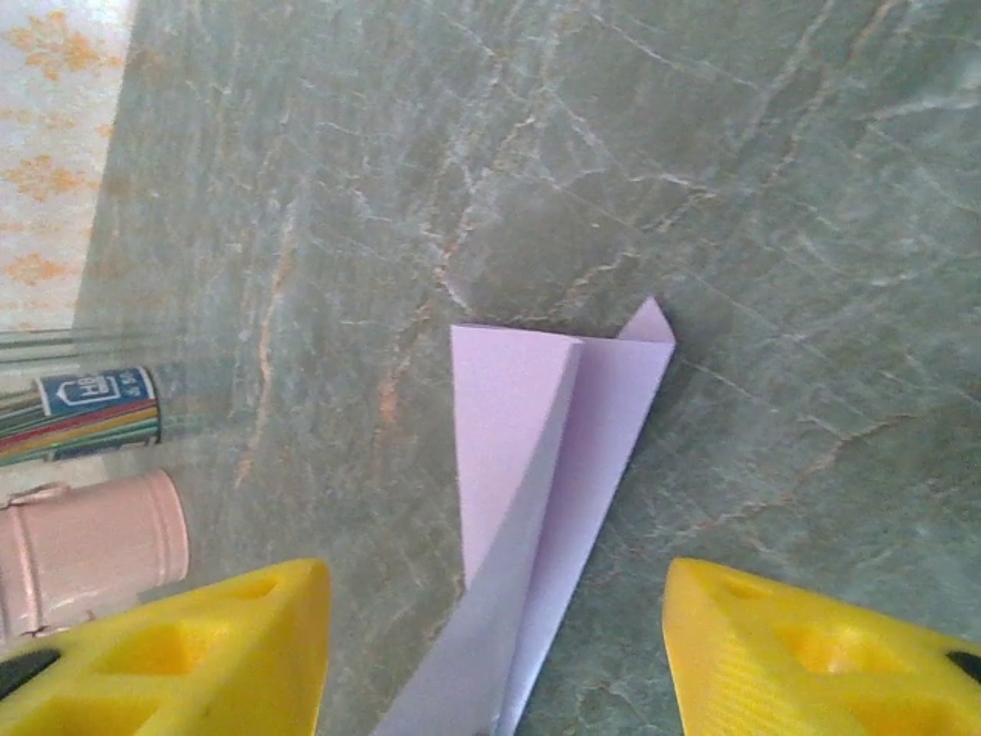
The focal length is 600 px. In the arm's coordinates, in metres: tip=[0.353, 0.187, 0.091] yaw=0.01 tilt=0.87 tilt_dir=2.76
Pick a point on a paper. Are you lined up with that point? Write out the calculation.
Paper: pixel (549, 407)
Going straight down, the gripper lands at: (725, 477)
Gap right in the image ~ -0.050 m
Gap up in the image ~ 0.010 m
Image right, in the arm's axes = (cos(yaw), sin(yaw)) = (cos(0.01), sin(0.01)) = (1.000, 0.010)
Image up, in the arm's axes = (-sin(yaw), cos(yaw)) = (-0.010, 1.000)
Move = gap right * image right + gap up * image up = -0.050 * (1.000, 0.010) + 0.010 * (-0.010, 1.000) = (-0.050, 0.009) m
New position = tip + move = (0.353, 0.187) + (-0.050, 0.009) = (0.303, 0.196) m
Length of the move = sqrt((-0.050)**2 + 0.009**2) = 0.051 m
Lined up (within 0.02 m)? 0.051 >= 0.02, so no
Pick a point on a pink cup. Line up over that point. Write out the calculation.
Pink cup: pixel (89, 548)
Going straight down, the gripper lands at: (725, 477)
Gap right in the image ~ -0.415 m
Gap up in the image ~ -0.142 m
Image right, in the arm's axes = (cos(yaw), sin(yaw)) = (cos(0.01), sin(0.01)) = (1.000, 0.010)
Image up, in the arm's axes = (-sin(yaw), cos(yaw)) = (-0.010, 1.000)
Move = gap right * image right + gap up * image up = -0.415 * (1.000, 0.010) + (-0.142) * (-0.010, 1.000) = (-0.414, -0.146) m
New position = tip + move = (0.353, 0.187) + (-0.414, -0.146) = (-0.061, 0.041) m
Length of the move = sqrt((-0.414)**2 + (-0.146)**2) = 0.439 m
Lined up before moving (within 0.02 m)? 0.439 >= 0.02, so no
